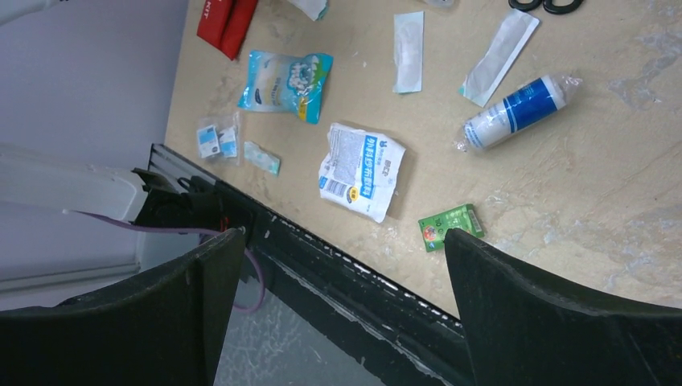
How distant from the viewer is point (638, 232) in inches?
10.68

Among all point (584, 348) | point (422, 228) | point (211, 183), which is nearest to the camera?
point (584, 348)

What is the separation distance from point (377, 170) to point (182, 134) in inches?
19.04

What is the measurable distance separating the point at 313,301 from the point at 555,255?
0.30m

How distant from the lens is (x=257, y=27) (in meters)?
0.56

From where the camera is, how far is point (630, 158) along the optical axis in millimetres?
274

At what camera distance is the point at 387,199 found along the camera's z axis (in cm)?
39.0

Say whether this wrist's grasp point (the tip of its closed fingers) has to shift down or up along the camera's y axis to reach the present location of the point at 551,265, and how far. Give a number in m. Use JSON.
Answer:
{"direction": "down", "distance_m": 0.044}

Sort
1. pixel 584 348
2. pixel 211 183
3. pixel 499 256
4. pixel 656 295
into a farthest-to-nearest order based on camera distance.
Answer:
pixel 211 183, pixel 656 295, pixel 499 256, pixel 584 348

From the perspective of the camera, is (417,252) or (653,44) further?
(417,252)

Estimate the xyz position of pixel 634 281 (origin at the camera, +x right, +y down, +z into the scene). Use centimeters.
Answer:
(22.7, 6.6, 27.2)

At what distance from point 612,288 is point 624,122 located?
0.13m

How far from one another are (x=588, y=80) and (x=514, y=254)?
163mm

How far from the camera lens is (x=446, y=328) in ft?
1.19

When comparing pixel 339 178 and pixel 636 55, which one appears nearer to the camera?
pixel 636 55

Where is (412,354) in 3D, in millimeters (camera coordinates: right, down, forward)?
(72, 172, 385)

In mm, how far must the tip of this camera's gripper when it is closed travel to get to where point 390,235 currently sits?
265

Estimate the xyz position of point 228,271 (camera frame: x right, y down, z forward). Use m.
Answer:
(-0.044, 0.027, 0.129)

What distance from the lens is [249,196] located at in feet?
1.87

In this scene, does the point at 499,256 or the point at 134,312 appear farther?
the point at 499,256

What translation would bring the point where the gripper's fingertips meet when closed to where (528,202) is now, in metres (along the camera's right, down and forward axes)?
(0.168, -0.012, 0.169)

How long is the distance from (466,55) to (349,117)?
0.15 meters

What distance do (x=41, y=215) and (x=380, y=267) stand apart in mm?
671

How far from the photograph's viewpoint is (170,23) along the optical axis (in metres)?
0.71

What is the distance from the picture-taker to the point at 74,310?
0.202 ft

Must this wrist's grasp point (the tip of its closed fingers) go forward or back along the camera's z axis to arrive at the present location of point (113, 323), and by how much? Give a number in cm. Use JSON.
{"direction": "back", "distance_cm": 8.3}

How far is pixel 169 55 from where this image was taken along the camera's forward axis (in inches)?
28.68
